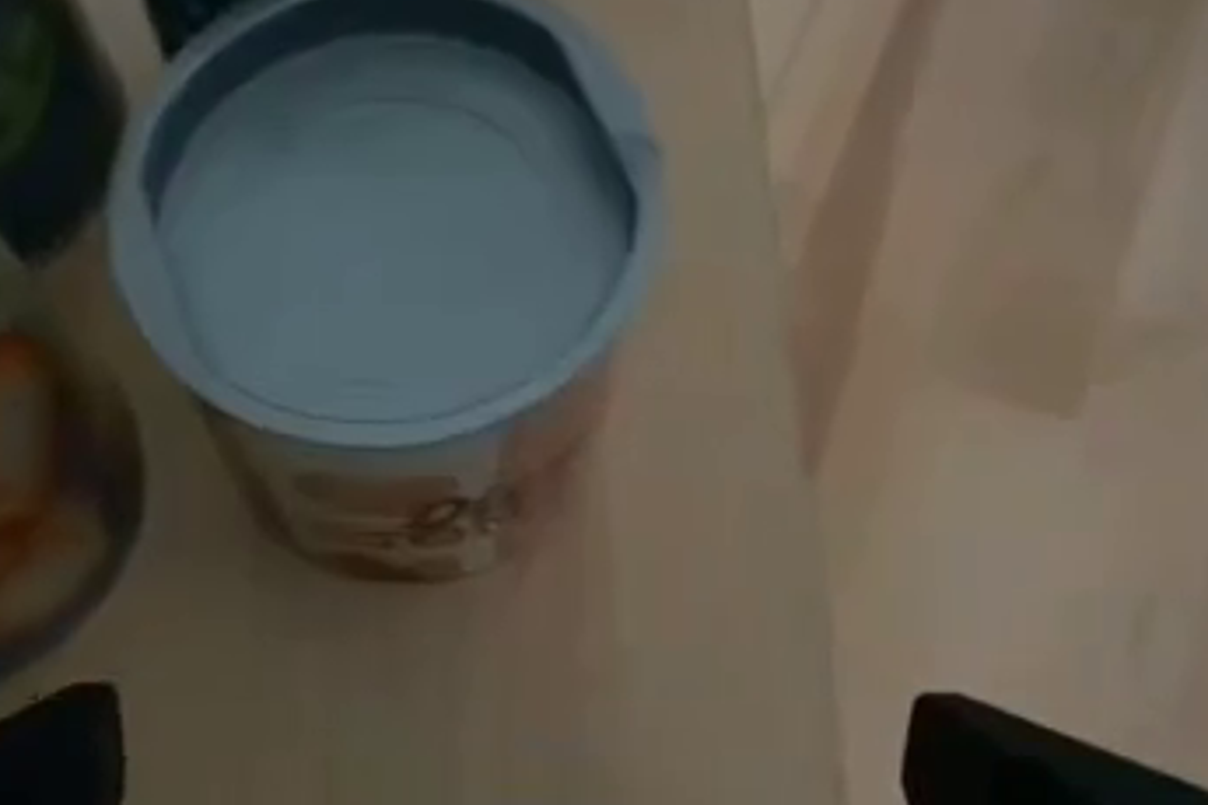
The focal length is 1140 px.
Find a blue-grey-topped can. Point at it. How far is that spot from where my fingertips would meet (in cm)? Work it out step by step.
Where the fingertips would meet: pixel (543, 754), depth: about 11.0 cm
Blue-grey-topped can: pixel (386, 250), depth: about 13.6 cm
Forward = object depth - fingertip depth = 13.6 - 11.0 = 2.6 cm
Right of the fingertips: about -1.6 cm
Down from the fingertips: about -5.6 cm
Straight-line distance = sqrt(forward^2 + right^2 + down^2) = sqrt(2.6^2 + (-1.6)^2 + (-5.6)^2) = 6.4 cm
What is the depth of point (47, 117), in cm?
17.7
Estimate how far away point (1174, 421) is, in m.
0.337
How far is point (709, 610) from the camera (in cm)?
17.4
